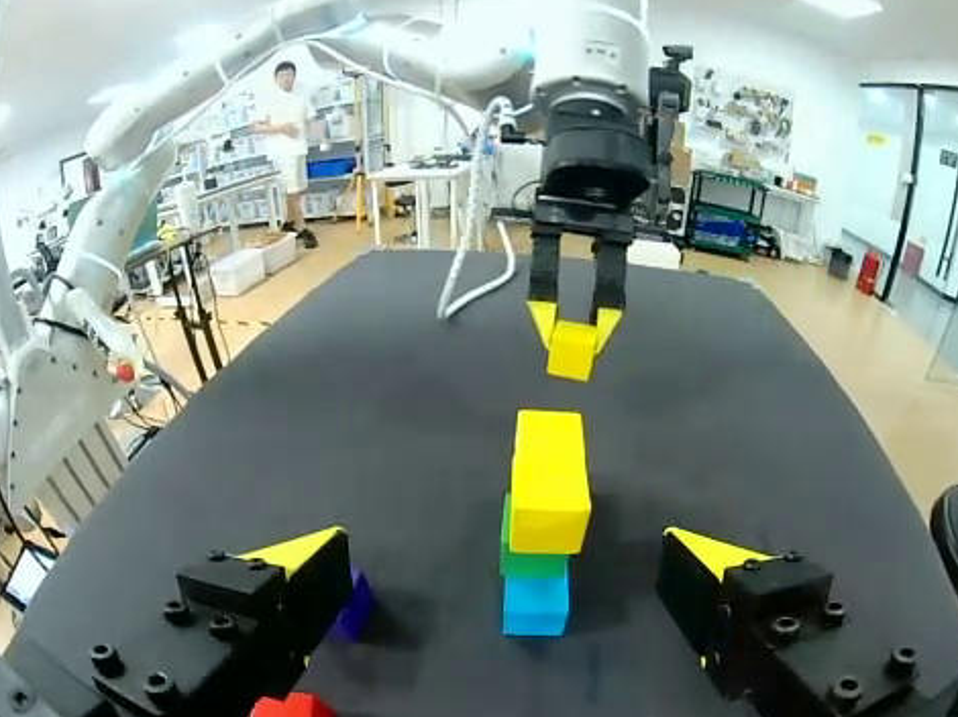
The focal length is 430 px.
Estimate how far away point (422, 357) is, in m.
0.41
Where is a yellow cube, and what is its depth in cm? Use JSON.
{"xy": [573, 343], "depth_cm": 30.1}
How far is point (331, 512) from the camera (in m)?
0.25
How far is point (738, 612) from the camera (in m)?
0.06
